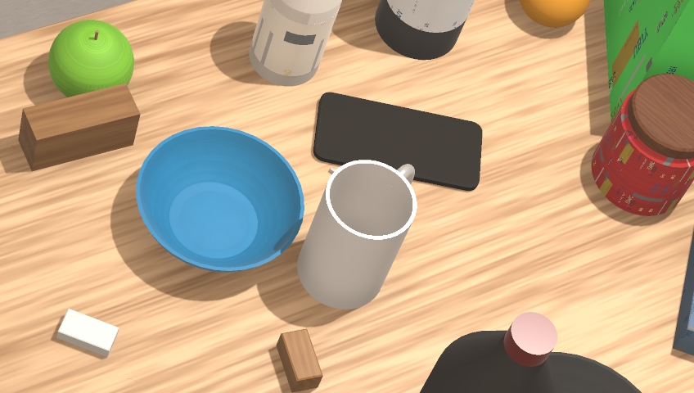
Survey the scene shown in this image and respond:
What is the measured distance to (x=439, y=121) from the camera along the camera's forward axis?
65.58 inches

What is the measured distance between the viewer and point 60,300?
59.20 inches

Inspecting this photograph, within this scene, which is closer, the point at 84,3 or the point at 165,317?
the point at 165,317

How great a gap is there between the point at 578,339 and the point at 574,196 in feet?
0.454

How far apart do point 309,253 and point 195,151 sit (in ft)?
0.435

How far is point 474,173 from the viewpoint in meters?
1.644

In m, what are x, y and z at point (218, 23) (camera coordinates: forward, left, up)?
(1.680, 0.110, 0.148)

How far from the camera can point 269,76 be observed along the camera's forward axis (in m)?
1.653

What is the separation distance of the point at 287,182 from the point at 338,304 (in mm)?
106

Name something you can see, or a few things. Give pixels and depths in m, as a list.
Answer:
- block (299,360): 1.496 m

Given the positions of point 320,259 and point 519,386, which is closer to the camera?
point 519,386

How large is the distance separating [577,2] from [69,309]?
1.766 feet

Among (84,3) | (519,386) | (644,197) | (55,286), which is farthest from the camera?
(84,3)

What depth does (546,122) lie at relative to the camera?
170.1 cm

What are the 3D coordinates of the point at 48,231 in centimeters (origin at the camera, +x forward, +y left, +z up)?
(153.4, 23.4, -2.7)

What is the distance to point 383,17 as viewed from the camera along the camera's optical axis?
5.567 feet

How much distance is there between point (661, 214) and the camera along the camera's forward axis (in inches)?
65.98

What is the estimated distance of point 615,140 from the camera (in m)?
1.627
